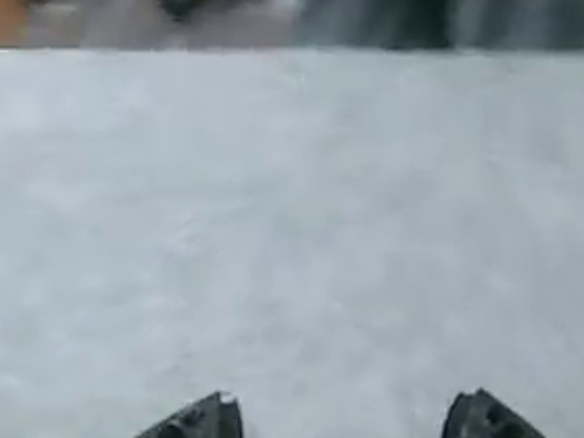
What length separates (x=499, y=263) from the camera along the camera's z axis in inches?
15.38

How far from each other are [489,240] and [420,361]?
64mm

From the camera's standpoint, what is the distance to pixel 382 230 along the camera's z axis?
425 mm

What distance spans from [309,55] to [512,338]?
0.737 feet

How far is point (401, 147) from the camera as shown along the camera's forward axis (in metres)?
0.455

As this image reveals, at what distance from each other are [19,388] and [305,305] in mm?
143

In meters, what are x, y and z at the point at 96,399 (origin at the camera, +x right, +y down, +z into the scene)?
(-0.087, 0.081, 0.420)

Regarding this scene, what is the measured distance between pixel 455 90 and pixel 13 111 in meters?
0.284

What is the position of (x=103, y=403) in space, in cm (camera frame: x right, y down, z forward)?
(-8.4, 8.2, 41.8)

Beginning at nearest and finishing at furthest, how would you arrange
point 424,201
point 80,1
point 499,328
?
point 499,328 < point 424,201 < point 80,1

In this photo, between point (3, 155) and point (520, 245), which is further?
point (3, 155)

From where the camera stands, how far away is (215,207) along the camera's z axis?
1.557 ft

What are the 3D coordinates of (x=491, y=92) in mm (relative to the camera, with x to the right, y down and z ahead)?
(95, -60, 457)

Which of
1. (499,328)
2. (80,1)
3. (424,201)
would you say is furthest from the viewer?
(80,1)

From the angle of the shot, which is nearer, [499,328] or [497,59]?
[499,328]

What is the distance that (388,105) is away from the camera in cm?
47.7

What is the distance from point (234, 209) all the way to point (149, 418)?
11.6 cm

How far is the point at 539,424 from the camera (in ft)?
1.112

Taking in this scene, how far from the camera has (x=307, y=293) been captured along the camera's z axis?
1.368 ft

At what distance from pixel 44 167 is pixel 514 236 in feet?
0.921

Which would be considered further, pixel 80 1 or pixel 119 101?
pixel 80 1

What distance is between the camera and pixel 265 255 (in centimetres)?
44.1

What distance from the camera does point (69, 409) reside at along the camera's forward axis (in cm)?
42.2
